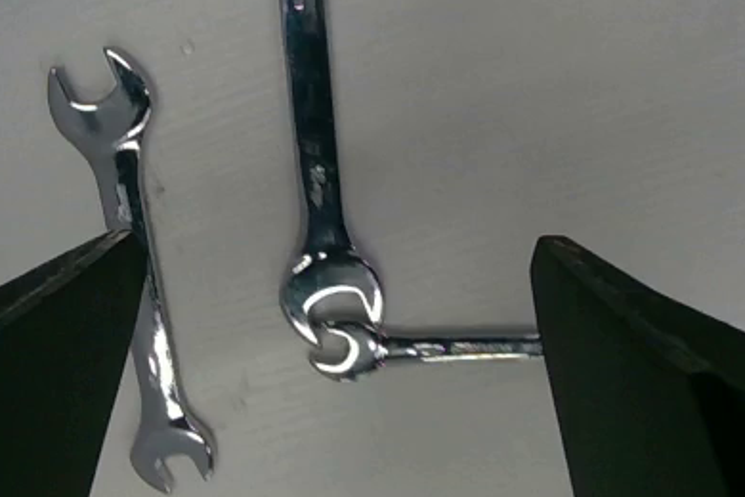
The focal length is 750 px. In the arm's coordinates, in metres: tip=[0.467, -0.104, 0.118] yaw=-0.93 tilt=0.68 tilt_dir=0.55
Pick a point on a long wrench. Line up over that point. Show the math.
Long wrench: at (310, 77)
Going straight down, the gripper lands at: (326, 157)
Gap right in the image ≈ -0.004 m
Gap up in the image ≈ 0.026 m
Image right, in the arm's axes = (cos(yaw), sin(yaw)) = (cos(-0.93), sin(-0.93)) = (0.598, -0.802)
Image up, in the arm's axes = (-sin(yaw), cos(yaw)) = (0.802, 0.598)
Move = gap right * image right + gap up * image up = -0.004 * (0.598, -0.802) + 0.026 * (0.802, 0.598) = (0.018, 0.019) m
Goal = tip + move = (0.467, -0.104) + (0.018, 0.019) = (0.485, -0.085) m
Length of the move = sqrt(0.018^2 + 0.019^2) = 0.026 m
Already lined up (within 0.02 m)? 0.026 >= 0.02, so no
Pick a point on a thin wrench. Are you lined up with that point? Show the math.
Thin wrench: at (438, 350)
Going straight down, the gripper lands at: (326, 157)
Gap right in the image ≈ 0.039 m
Gap up in the image ≈ -0.070 m
Image right, in the arm's axes = (cos(yaw), sin(yaw)) = (cos(-0.93), sin(-0.93)) = (0.598, -0.802)
Image up, in the arm's axes = (-sin(yaw), cos(yaw)) = (0.802, 0.598)
Move = gap right * image right + gap up * image up = 0.039 * (0.598, -0.802) + (-0.070) * (0.802, 0.598) = (-0.033, -0.073) m
Goal = tip + move = (0.467, -0.104) + (-0.033, -0.073) = (0.434, -0.177) m
Length of the move = sqrt((-0.033)^2 + (-0.073)^2) = 0.080 m
Lined up (within 0.02 m)? 0.080 >= 0.02, so no
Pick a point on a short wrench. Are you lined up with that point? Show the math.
Short wrench: at (155, 354)
Going straight down, the gripper lands at: (326, 157)
Gap right in the image ≈ -0.060 m
Gap up in the image ≈ -0.070 m
Image right, in the arm's axes = (cos(yaw), sin(yaw)) = (cos(-0.93), sin(-0.93)) = (0.598, -0.802)
Image up, in the arm's axes = (-sin(yaw), cos(yaw)) = (0.802, 0.598)
Move = gap right * image right + gap up * image up = -0.060 * (0.598, -0.802) + (-0.070) * (0.802, 0.598) = (-0.092, 0.006) m
Goal = tip + move = (0.467, -0.104) + (-0.092, 0.006) = (0.375, -0.098) m
Length of the move = sqrt((-0.092)^2 + 0.006^2) = 0.092 m
Lined up (within 0.02 m)? 0.092 >= 0.02, so no
